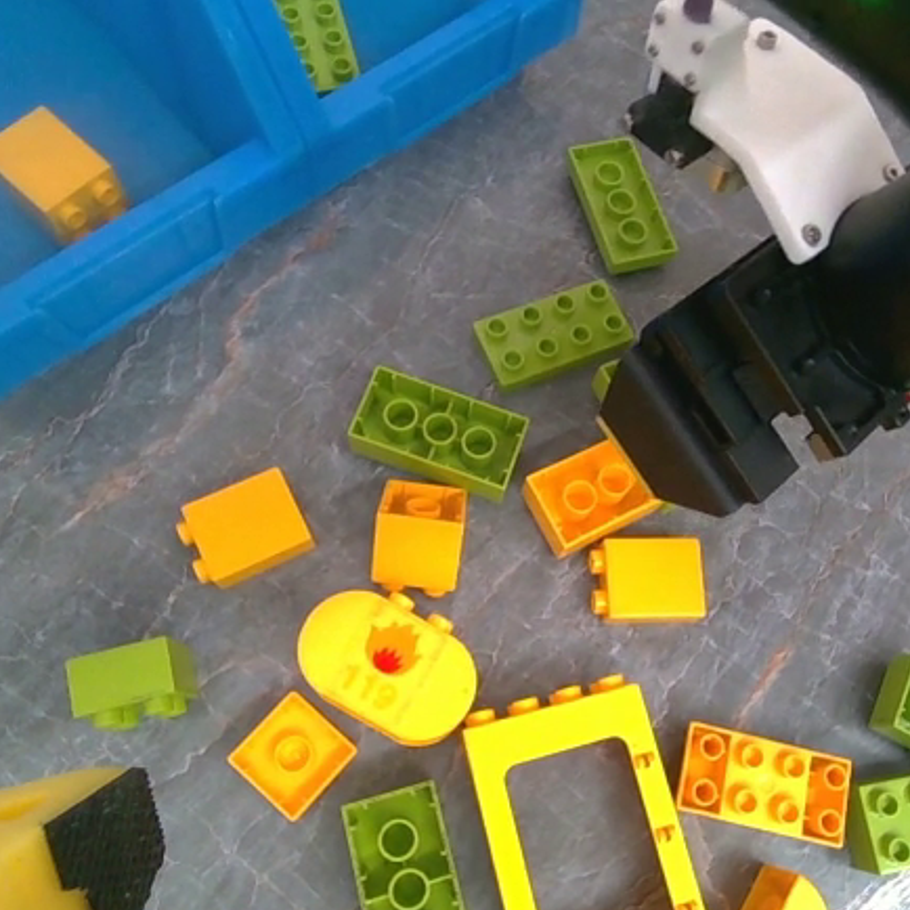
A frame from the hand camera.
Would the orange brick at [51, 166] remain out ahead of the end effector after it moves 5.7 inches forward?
Yep
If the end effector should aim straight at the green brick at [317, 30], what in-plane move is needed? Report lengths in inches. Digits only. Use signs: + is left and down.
(4.5, -4.1)
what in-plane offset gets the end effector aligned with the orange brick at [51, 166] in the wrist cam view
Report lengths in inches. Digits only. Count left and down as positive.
(7.7, -2.0)
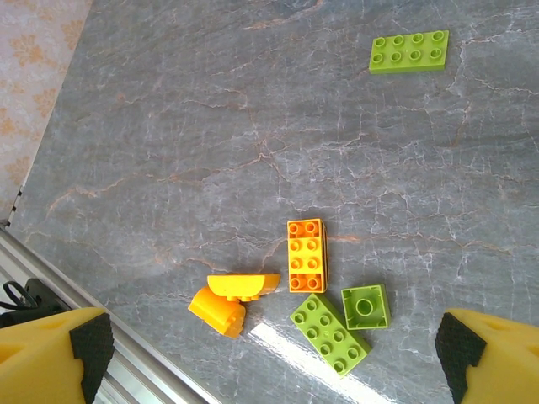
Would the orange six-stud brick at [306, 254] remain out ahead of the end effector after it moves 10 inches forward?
Nope
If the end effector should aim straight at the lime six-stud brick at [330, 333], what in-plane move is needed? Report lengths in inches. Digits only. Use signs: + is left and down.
(-1.8, 5.7)
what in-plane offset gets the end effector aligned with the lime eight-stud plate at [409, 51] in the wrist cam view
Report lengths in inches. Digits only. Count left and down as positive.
(-4.8, -2.5)
